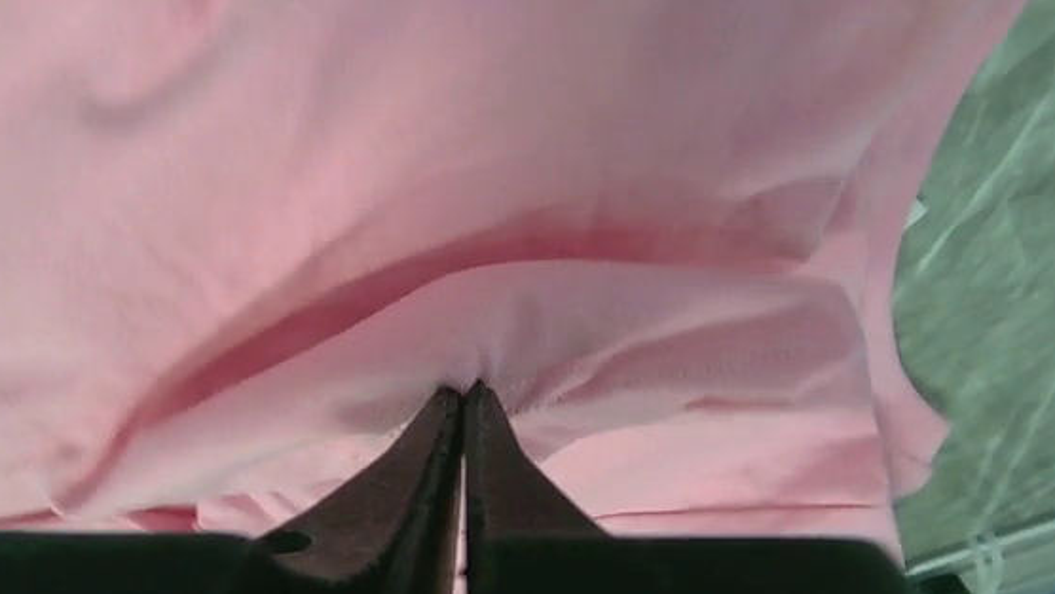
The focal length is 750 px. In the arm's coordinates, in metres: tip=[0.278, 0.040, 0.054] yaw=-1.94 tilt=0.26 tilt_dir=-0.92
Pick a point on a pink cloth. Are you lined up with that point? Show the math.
Pink cloth: pixel (575, 135)
Spot straight below the gripper: (458, 359)
Offset right in the image: about 0.028 m
Offset up in the image: about 0.039 m
Image right, in the arm's axes = (cos(yaw), sin(yaw)) = (cos(-1.94), sin(-1.94)) = (-0.361, -0.933)
Image up, in the arm's axes = (-sin(yaw), cos(yaw)) = (0.933, -0.361)
Move = offset right * image right + offset up * image up = 0.028 * (-0.361, -0.933) + 0.039 * (0.933, -0.361) = (0.026, -0.040) m
Goal = tip + move = (0.278, 0.040) + (0.026, -0.040) = (0.304, 0.000) m
Length of the move = sqrt(0.026^2 + (-0.040)^2) = 0.048 m
Lined up (within 0.02 m)? 0.048 >= 0.02, so no
